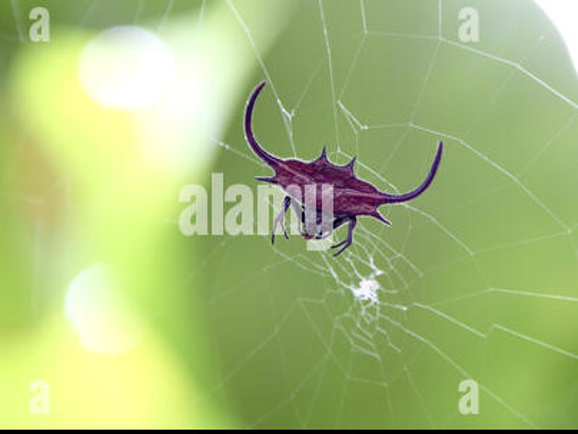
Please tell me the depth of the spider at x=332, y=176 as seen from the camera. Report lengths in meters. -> 0.055
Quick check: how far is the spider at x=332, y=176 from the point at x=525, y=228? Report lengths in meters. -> 0.021
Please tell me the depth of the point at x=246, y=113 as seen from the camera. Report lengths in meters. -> 0.059
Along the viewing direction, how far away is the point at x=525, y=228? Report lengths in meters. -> 0.063
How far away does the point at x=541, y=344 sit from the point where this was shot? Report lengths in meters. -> 0.062
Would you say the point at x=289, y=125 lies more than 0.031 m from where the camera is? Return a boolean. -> True
